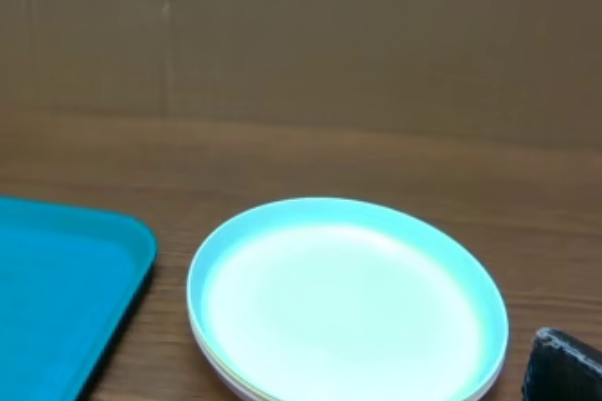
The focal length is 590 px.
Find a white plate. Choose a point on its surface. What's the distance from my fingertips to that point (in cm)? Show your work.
Where the fingertips would meet: pixel (241, 359), depth ≈ 9.5 cm
White plate: pixel (345, 306), depth ≈ 36.1 cm
Forward = object depth − fingertip depth = 36.1 − 9.5 = 26.6 cm
Right of the fingertips ≈ 6.4 cm
Down from the fingertips ≈ 6.5 cm
Distance = √(forward² + right² + down²) = √(26.6² + 6.4² + 6.5²) = 28.1 cm
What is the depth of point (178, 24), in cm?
61.0
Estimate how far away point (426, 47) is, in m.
0.58
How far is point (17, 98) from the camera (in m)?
0.67
